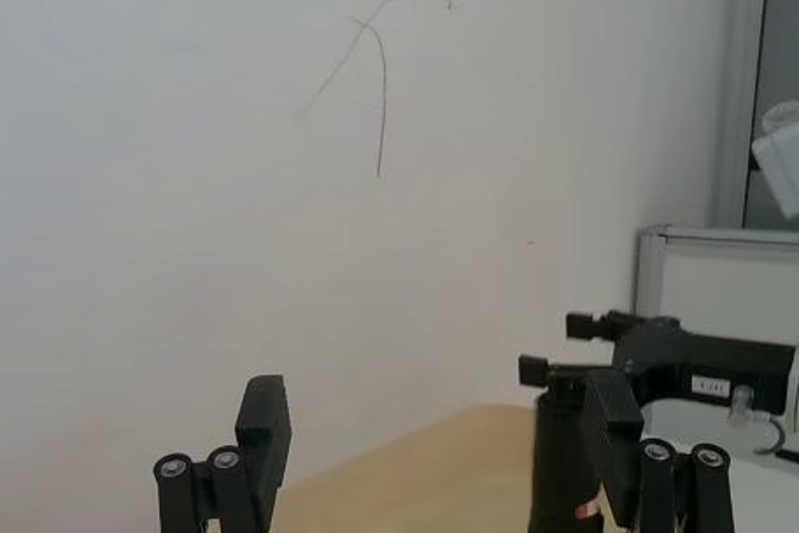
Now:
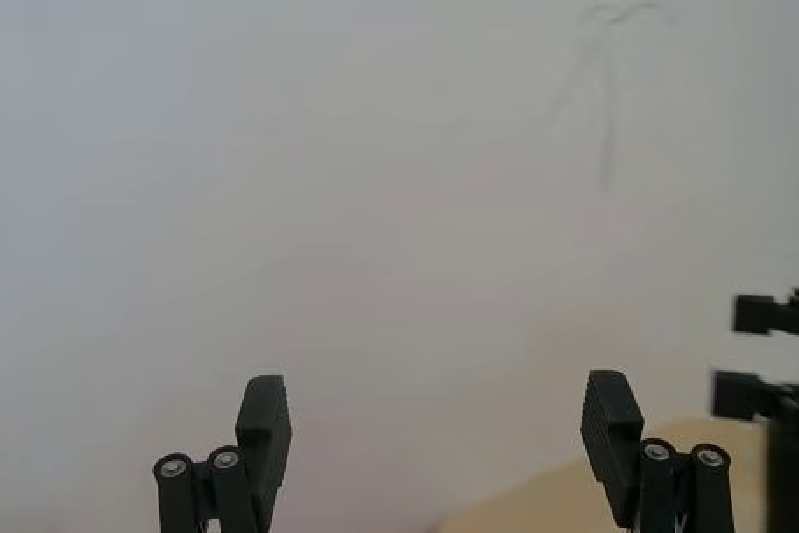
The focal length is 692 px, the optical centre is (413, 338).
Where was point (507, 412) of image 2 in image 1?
hidden
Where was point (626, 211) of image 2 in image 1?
[402, 197]
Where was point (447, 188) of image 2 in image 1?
[201, 161]
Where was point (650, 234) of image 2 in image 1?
[427, 221]
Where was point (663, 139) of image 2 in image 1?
[440, 126]
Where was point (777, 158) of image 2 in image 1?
[548, 154]
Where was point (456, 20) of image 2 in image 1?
out of view
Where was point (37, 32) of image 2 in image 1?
out of view
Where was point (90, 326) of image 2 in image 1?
out of view
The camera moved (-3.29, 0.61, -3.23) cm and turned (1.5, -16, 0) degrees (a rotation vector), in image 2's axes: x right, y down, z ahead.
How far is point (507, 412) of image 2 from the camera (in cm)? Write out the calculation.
Match in image 1: hidden, so can't triangulate
Depth ≈ 55.4 cm
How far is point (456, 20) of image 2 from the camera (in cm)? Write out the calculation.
Match in image 1: out of view, so can't triangulate
Depth ≈ 47.2 cm
